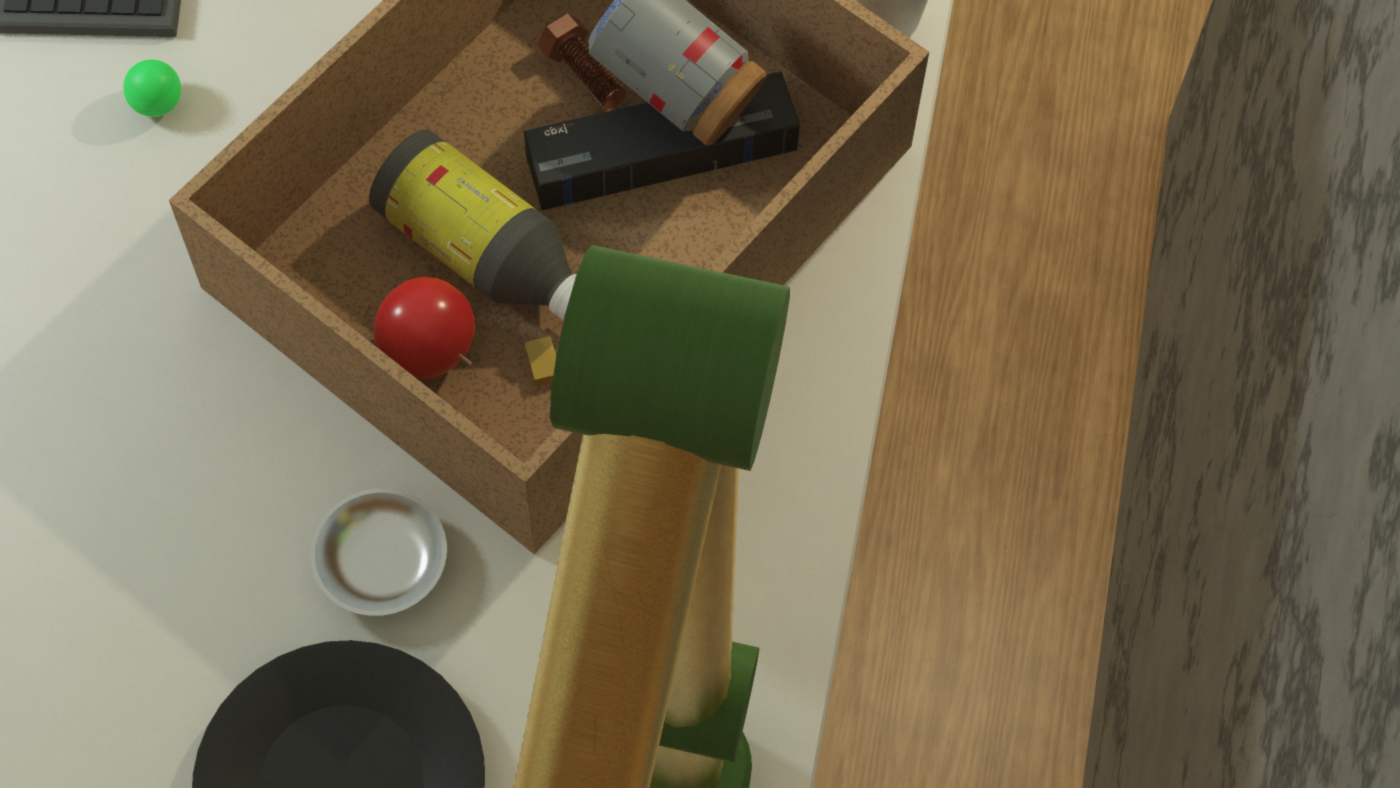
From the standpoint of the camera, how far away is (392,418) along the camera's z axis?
152.8cm

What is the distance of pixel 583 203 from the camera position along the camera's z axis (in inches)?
64.78

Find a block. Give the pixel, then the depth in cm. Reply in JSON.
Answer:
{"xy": [541, 360], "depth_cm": 158.2}

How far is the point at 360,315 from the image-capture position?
160.6cm

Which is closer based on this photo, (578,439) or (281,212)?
(578,439)

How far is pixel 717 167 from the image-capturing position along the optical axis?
5.432 ft

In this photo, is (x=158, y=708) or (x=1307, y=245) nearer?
(x=158, y=708)

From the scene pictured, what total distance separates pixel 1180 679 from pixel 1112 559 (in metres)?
0.614

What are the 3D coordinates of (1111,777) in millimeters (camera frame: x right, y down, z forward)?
(386, 360, 2238)

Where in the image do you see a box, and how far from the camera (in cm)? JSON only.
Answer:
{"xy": [651, 147], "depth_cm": 162.4}

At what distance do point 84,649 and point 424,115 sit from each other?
1.442 feet

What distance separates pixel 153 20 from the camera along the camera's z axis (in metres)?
1.689

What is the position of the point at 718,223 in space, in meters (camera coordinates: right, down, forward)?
(0.013, -0.117, 1.641)

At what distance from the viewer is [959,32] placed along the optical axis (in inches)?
111.38

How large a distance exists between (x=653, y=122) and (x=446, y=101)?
0.155m

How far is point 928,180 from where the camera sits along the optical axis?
2743mm

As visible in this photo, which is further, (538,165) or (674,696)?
(538,165)

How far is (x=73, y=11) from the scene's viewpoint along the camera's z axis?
66.44 inches

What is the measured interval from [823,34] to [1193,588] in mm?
613
